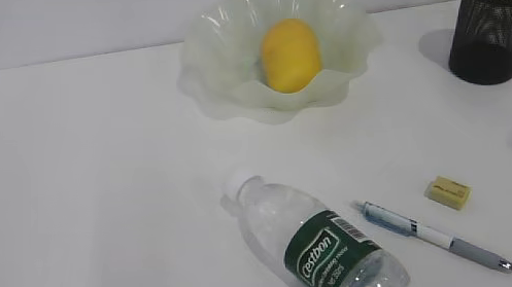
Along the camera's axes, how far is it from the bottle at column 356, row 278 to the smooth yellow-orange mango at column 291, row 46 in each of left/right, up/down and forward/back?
5 cm left, 22 cm up, 19 cm forward
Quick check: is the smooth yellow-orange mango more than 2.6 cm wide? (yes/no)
yes
